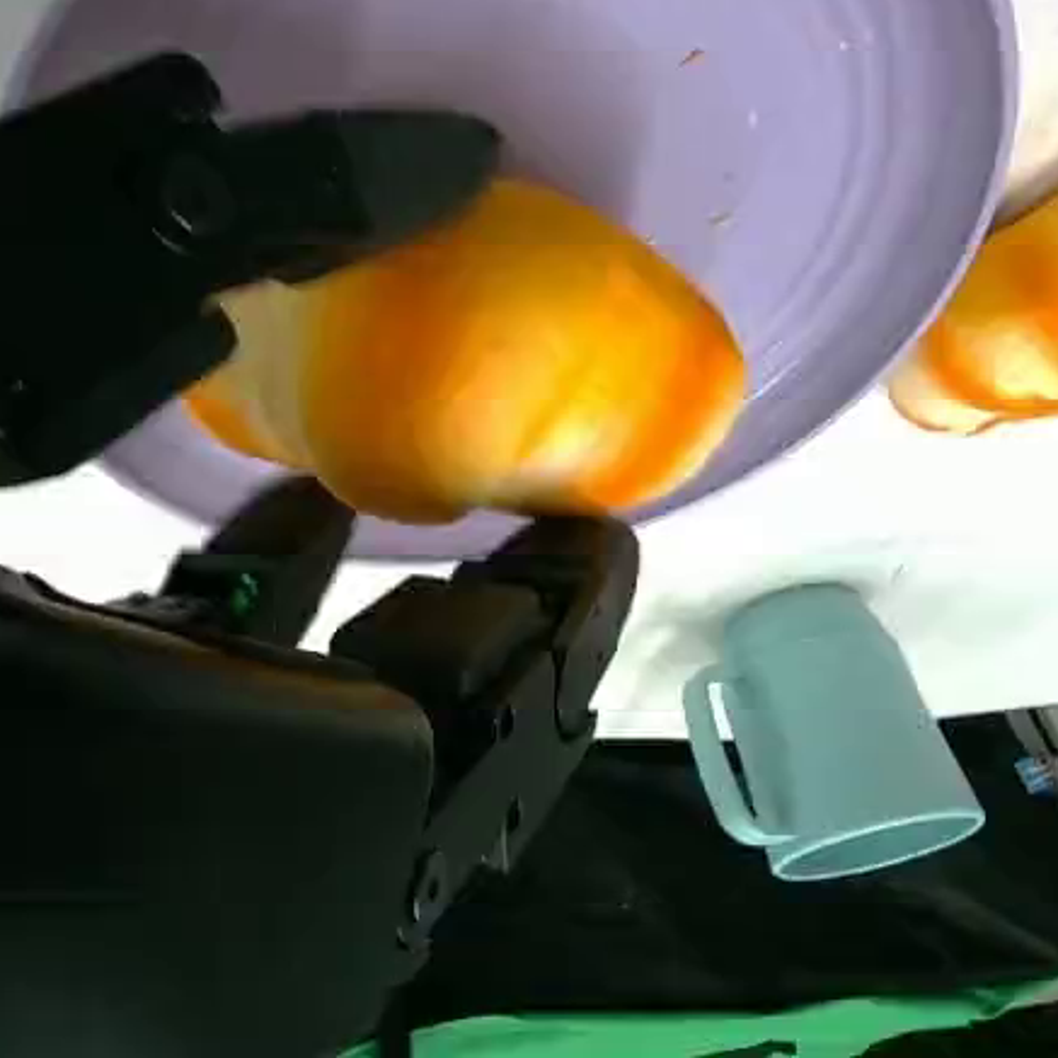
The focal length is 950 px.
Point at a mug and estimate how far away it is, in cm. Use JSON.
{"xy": [858, 790], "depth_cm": 32.6}
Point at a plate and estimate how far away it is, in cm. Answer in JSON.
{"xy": [773, 78], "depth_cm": 18.1}
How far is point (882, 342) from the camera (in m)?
0.221
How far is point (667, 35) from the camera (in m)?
0.172
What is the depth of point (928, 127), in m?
0.183
